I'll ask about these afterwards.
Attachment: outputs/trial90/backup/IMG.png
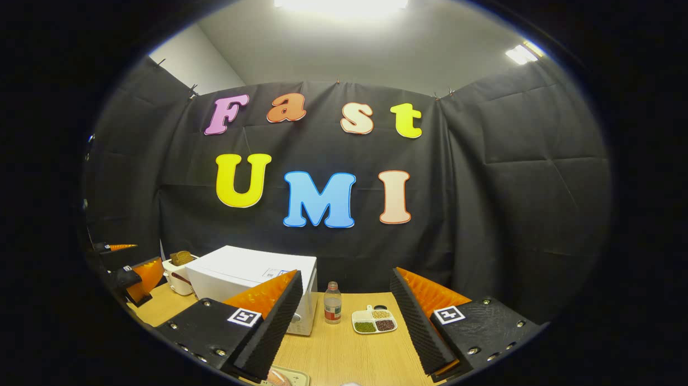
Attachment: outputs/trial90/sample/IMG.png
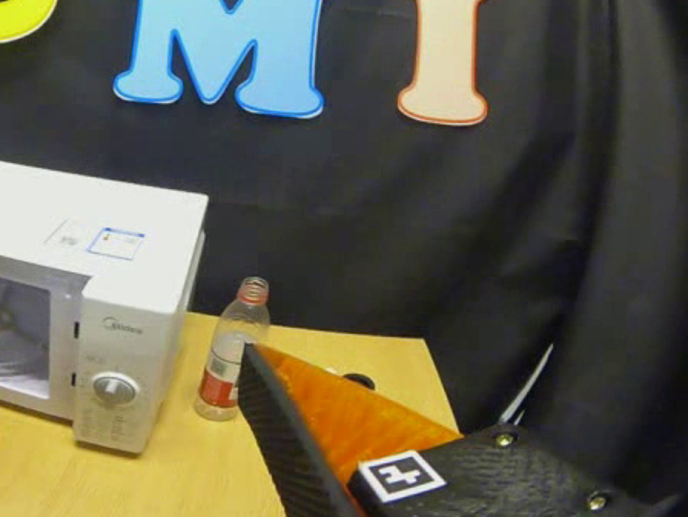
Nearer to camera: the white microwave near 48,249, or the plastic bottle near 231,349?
Looks like the white microwave.
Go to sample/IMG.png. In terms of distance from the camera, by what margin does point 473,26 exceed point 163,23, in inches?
Something like 4.4 inches.
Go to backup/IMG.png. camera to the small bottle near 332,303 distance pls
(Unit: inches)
18.0 inches from the camera.
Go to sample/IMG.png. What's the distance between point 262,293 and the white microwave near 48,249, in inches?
They're about 8.5 inches apart.
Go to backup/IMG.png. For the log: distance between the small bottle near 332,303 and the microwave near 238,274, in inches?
It's about 12.2 inches.
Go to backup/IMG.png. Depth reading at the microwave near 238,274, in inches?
About 15.8 inches.
